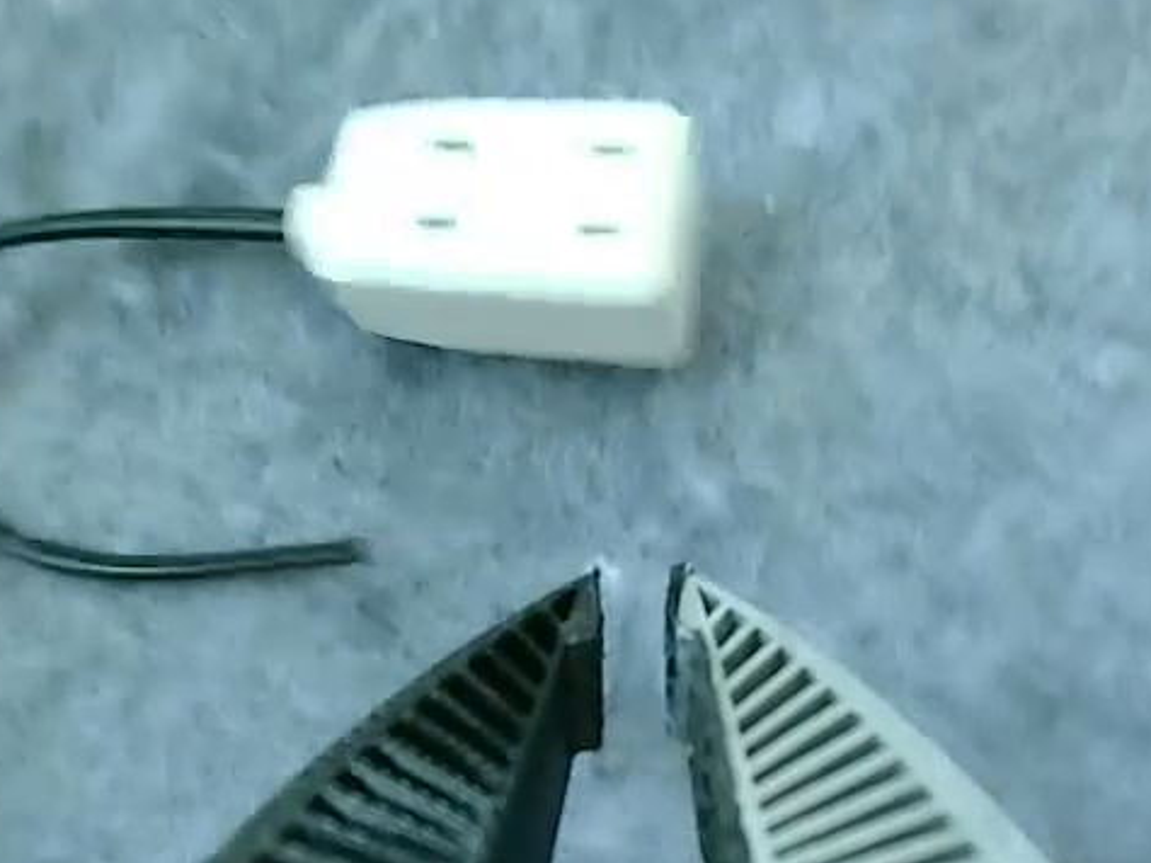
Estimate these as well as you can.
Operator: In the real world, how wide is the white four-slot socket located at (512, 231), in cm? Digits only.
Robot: 3.5
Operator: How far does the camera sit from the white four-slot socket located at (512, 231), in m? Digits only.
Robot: 0.144
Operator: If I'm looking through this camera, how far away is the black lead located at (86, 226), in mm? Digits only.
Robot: 171
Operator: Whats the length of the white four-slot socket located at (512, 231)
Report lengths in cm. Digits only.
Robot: 5.7
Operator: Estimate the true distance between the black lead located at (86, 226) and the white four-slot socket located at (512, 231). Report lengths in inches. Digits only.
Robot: 3.0
